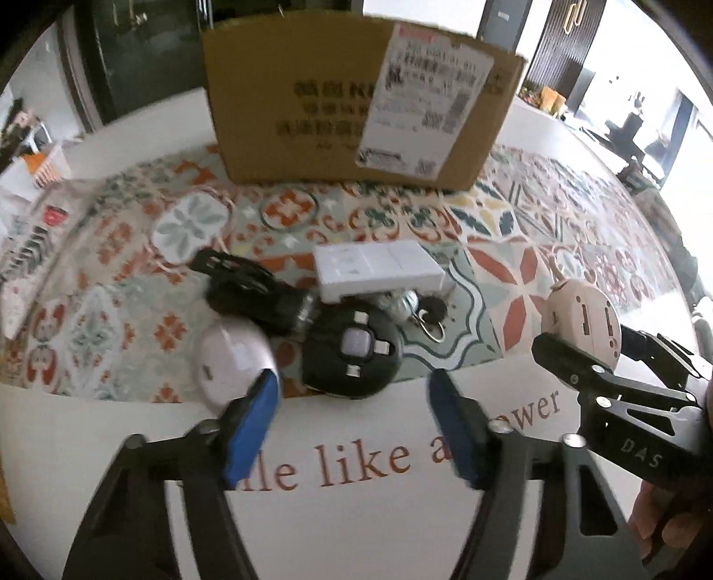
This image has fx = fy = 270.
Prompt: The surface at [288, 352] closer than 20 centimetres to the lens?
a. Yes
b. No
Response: a.

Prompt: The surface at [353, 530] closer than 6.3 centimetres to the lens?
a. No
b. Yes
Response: a.

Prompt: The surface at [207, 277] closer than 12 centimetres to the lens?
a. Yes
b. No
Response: b.

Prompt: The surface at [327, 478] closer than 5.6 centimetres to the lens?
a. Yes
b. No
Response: b.

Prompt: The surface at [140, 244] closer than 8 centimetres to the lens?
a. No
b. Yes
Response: a.

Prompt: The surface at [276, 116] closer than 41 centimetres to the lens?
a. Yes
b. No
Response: a.

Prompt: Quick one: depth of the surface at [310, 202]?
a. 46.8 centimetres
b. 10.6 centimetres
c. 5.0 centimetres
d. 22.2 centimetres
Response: d.

